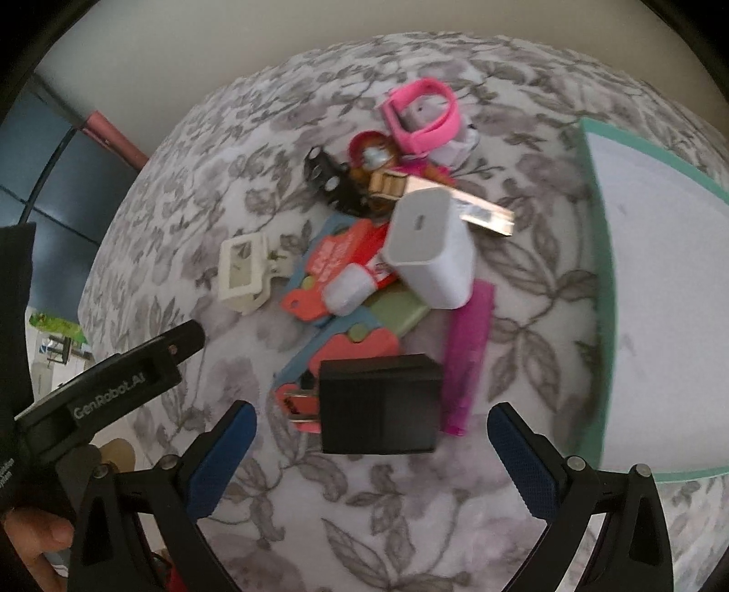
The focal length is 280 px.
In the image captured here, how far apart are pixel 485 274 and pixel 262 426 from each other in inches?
6.60

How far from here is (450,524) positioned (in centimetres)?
11.7

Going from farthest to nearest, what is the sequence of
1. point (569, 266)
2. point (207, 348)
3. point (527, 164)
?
1. point (207, 348)
2. point (527, 164)
3. point (569, 266)

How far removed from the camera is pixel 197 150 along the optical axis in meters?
0.339

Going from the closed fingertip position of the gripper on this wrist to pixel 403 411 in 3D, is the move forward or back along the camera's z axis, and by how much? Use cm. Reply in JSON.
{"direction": "back", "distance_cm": 1.9}

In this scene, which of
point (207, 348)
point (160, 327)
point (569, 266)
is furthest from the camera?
point (160, 327)

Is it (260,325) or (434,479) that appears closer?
(434,479)

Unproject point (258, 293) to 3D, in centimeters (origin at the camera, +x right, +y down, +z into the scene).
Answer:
(-7.2, -1.7, 17.1)

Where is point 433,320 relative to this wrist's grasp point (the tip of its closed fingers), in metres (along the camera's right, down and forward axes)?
(0.034, -0.037, 0.022)

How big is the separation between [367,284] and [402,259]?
0.112ft

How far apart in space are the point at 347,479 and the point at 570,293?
0.166 meters

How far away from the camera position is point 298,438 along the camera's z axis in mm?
156

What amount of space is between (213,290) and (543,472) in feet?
0.823

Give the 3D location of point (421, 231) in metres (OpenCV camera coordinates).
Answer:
(0.021, -0.037, 0.109)

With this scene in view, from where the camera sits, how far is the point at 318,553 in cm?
13.0

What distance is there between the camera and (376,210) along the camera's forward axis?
17.5 cm

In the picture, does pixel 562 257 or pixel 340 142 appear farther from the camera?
pixel 340 142

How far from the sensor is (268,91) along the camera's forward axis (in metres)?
0.328

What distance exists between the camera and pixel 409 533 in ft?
0.398

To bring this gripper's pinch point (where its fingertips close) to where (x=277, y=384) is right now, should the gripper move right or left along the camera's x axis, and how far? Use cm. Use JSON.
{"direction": "left", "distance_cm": 5.3}

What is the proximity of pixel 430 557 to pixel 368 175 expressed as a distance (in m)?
0.242

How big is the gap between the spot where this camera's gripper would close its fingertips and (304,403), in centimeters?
3.5

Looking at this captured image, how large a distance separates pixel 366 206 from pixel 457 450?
0.509 feet

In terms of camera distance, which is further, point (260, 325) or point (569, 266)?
point (260, 325)

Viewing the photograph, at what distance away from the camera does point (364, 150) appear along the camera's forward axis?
0.162m

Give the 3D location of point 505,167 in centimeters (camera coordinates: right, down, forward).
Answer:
(9.8, -11.0, 16.2)

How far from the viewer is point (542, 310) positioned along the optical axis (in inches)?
5.25
